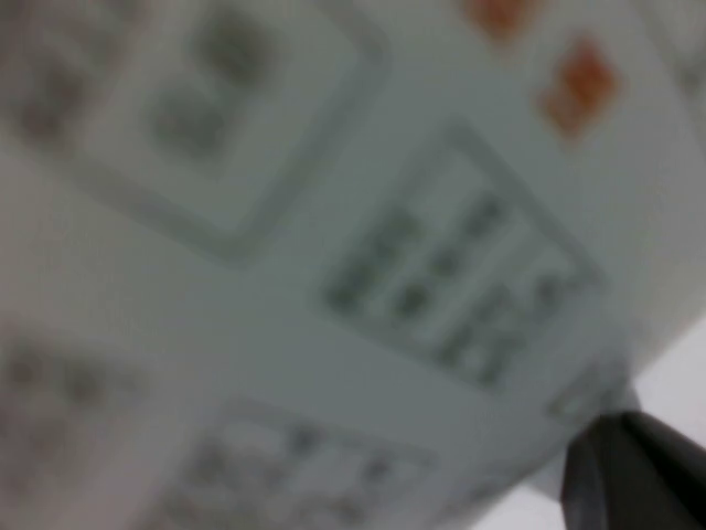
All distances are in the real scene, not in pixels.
- point-to-point distance pixel x=610, y=421–pixel x=608, y=452: 1 cm
- pixel x=608, y=452 observed depth: 10 cm
- farther from lens, pixel x=686, y=508 or pixel x=610, y=421: Pixel x=610, y=421
- depth at pixel x=638, y=486: 9 cm
